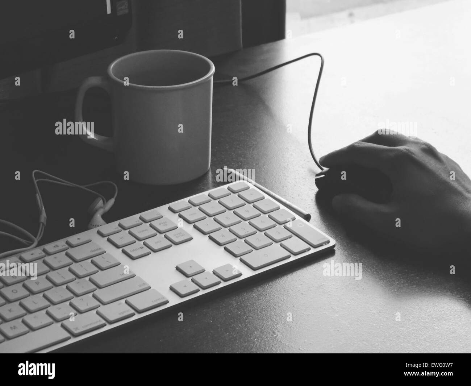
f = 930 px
viewer distance to the coffee mug at (157, 115): 28 inches
the mug rim longest dimension: 3 inches
lens-to-earbud at (99, 212) distance: 28 inches
